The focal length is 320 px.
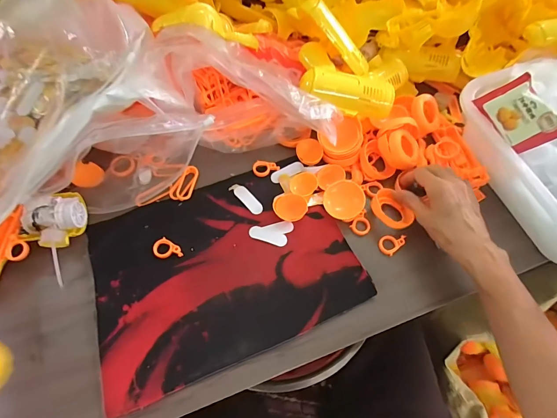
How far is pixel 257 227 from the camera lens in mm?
422

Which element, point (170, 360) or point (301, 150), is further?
point (301, 150)

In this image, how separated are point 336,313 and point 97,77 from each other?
0.43 metres

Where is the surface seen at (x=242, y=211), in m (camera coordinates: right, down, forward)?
(-0.049, 0.003, 0.432)

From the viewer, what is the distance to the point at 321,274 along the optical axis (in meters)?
0.39

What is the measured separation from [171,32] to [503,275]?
47.3 centimetres

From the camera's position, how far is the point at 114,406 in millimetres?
329

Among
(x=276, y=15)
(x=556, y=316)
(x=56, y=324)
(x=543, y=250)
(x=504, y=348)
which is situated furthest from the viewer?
(x=556, y=316)

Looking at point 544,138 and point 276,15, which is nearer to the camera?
point 544,138

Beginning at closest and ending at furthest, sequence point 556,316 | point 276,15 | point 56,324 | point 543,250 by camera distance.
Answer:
point 56,324 → point 543,250 → point 276,15 → point 556,316

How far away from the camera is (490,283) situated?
0.33 m

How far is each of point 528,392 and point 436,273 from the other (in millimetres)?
163

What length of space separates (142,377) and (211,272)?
131mm

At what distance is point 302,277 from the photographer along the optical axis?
0.39m

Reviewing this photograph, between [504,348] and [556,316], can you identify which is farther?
[556,316]

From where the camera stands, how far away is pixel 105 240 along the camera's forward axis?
415 millimetres

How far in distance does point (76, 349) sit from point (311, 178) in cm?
34.8

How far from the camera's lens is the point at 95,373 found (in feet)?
1.13

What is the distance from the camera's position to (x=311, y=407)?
1.673 ft

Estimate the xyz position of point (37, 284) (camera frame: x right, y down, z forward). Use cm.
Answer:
(-29.3, 9.2, 38.6)

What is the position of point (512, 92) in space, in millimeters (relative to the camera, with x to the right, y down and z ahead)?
(282, -140, 382)

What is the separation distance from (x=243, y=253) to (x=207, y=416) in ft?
0.90

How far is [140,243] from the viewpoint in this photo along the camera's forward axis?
40.9 centimetres
